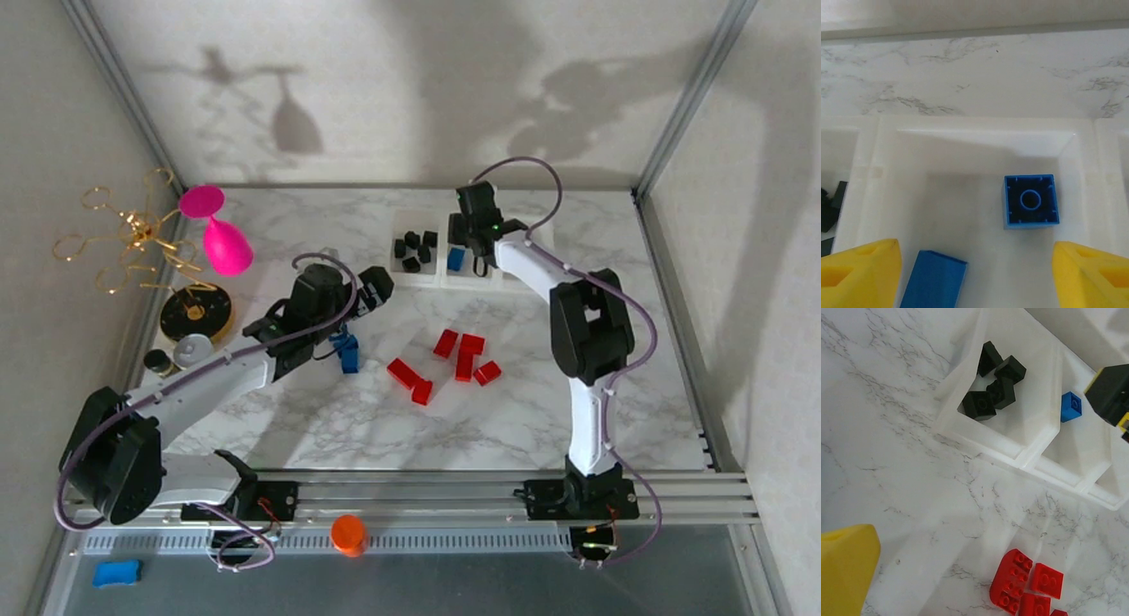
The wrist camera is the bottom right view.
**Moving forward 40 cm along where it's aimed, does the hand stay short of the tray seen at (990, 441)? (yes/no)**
No.

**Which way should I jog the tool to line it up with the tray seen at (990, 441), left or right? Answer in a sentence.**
The lateral correction needed for the tray seen at (990, 441) is to the left.

